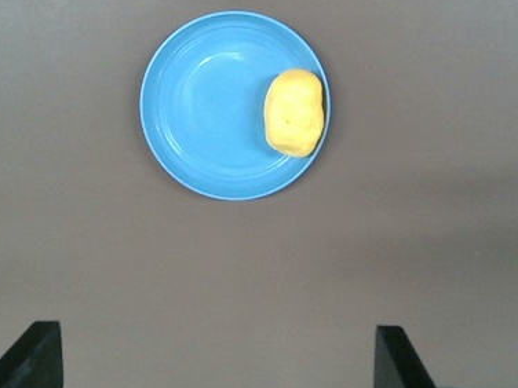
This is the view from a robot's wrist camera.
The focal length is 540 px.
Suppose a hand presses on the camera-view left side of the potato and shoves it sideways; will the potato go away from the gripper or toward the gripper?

away from the gripper

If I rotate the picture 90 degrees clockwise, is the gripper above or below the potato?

above

